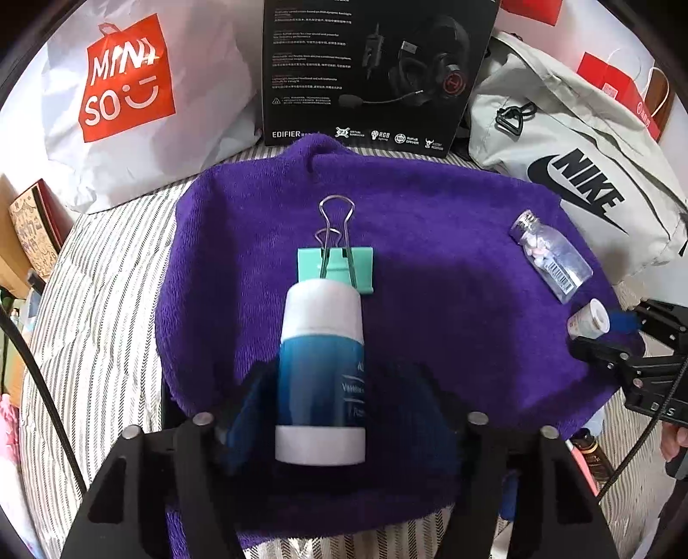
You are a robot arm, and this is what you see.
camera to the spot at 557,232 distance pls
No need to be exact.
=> 16 cm
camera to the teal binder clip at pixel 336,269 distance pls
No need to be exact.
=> 14 cm
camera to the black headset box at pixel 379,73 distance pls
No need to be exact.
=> 18 cm
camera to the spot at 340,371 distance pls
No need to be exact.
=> 9 cm
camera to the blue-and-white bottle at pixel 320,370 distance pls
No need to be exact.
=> 9 cm
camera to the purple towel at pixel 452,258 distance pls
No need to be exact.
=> 17 cm
